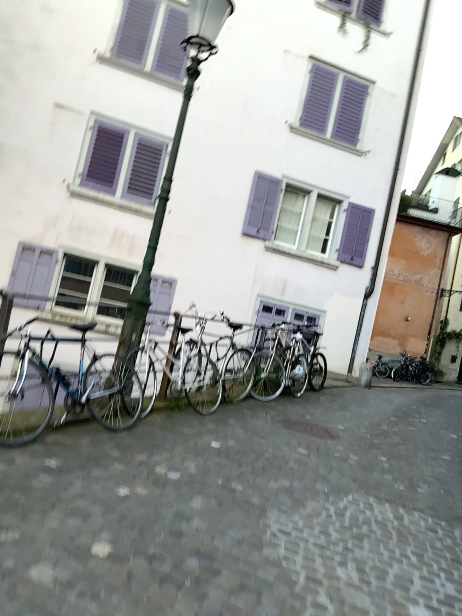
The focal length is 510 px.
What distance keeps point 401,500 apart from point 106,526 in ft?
7.93

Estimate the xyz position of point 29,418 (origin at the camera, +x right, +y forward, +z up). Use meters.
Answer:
(-1.45, 3.70, -0.84)

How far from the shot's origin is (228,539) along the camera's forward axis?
267 cm

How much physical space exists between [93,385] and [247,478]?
1415 millimetres

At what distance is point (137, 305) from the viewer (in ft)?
15.9

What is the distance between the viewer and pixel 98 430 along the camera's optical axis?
4000 mm

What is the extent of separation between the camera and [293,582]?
7.90ft

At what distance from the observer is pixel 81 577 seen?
208cm

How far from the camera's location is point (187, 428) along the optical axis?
15.1 ft

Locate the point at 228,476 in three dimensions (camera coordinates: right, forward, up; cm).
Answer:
(-1, 361, -123)

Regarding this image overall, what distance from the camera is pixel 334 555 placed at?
275 cm

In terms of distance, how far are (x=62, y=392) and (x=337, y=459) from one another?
245 centimetres

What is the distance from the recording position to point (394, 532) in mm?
3271

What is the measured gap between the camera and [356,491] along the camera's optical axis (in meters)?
3.89

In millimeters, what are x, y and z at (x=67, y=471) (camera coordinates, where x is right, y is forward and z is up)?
(-975, 3082, -1020)
